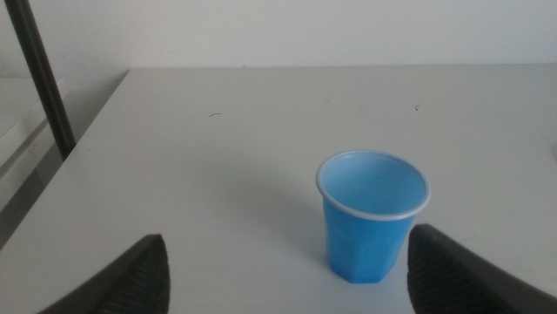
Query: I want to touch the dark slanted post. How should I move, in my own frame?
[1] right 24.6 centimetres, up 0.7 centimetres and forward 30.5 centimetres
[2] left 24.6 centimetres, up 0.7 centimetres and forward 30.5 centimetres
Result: [2] left 24.6 centimetres, up 0.7 centimetres and forward 30.5 centimetres
